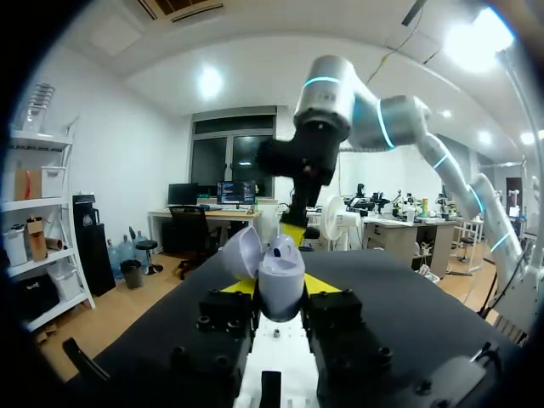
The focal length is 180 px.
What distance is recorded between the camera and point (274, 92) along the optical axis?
2.292 m

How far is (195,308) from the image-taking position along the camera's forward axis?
290 mm

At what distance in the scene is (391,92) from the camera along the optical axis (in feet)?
6.077

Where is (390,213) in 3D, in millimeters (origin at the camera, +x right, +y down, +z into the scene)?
(1425, 77, 1998)

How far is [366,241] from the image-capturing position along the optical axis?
1.751m

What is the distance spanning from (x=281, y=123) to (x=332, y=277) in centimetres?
288.4

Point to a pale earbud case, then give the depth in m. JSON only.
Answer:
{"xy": [282, 279], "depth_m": 0.087}

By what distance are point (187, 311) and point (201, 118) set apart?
11.447 feet

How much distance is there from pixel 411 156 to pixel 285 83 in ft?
8.176

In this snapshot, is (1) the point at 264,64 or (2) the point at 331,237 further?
(1) the point at 264,64

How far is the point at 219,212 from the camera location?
7.395 feet

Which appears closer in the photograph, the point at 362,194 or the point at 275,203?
the point at 362,194

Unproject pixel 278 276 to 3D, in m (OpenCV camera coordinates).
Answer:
(-0.001, 0.035, 0.087)

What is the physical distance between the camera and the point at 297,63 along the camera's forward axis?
62.68 inches

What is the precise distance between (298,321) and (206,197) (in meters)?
3.063

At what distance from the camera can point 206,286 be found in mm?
388

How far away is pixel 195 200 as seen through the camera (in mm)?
2539

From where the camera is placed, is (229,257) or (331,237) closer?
(229,257)
